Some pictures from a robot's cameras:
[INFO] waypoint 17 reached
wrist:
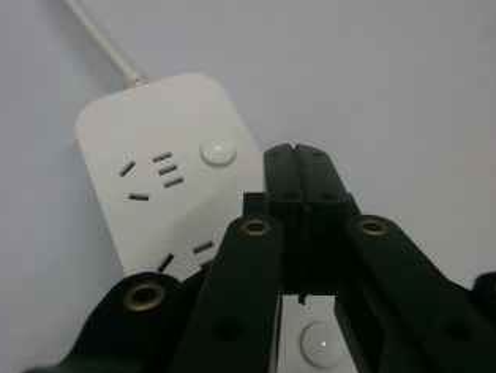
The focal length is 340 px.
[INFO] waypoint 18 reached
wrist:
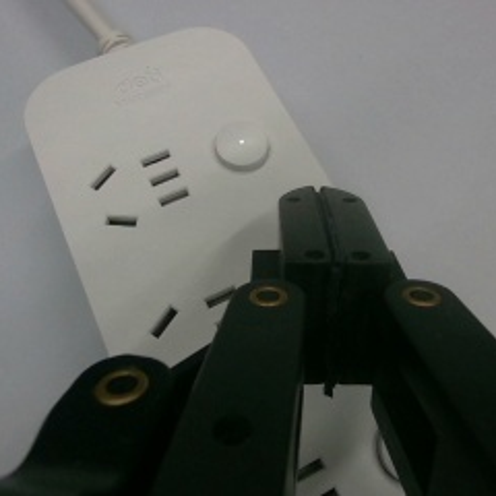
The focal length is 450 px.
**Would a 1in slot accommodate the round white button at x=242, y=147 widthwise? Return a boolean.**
true

